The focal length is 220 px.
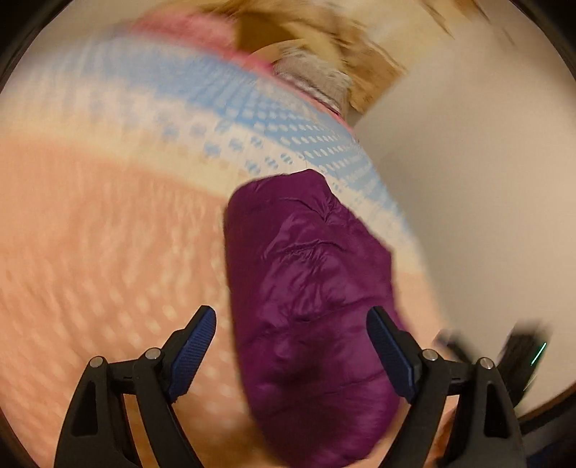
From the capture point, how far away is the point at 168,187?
220 mm

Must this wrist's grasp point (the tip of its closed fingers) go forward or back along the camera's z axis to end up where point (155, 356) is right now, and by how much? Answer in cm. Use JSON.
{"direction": "back", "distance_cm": 6.6}

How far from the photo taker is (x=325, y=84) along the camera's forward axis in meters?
1.17

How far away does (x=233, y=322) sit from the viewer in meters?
0.19

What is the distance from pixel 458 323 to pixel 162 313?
1546 mm

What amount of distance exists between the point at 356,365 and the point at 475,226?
1538 mm

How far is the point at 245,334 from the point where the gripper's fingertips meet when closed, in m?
0.07

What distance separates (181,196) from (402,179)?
1940 millimetres

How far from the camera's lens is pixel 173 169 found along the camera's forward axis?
0.24 meters

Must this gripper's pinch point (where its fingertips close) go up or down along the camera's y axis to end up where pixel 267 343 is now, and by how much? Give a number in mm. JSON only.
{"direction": "down", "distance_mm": 40}

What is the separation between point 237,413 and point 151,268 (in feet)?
0.47

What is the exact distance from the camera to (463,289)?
108.3 cm

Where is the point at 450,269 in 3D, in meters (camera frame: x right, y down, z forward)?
(1.087, 0.149, 1.200)

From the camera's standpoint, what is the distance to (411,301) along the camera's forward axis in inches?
16.38

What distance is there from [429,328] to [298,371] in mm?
420

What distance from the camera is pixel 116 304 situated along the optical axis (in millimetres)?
128

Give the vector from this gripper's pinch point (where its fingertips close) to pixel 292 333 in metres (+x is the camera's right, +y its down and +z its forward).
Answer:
(0.002, 0.032, 0.033)

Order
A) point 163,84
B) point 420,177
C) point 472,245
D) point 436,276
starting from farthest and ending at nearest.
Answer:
point 420,177
point 436,276
point 472,245
point 163,84

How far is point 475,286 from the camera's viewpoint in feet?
3.33

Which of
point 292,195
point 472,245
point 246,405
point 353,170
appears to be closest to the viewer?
point 246,405

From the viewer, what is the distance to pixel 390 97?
1423mm

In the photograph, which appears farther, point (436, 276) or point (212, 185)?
point (436, 276)

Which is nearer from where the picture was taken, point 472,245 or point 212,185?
point 212,185

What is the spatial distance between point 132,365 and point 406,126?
7.435ft

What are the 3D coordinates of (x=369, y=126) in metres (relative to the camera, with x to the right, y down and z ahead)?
(0.713, -1.083, 1.673)

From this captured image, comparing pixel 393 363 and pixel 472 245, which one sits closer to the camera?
pixel 393 363

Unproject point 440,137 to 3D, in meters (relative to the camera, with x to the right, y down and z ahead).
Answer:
(1.285, -0.938, 1.388)
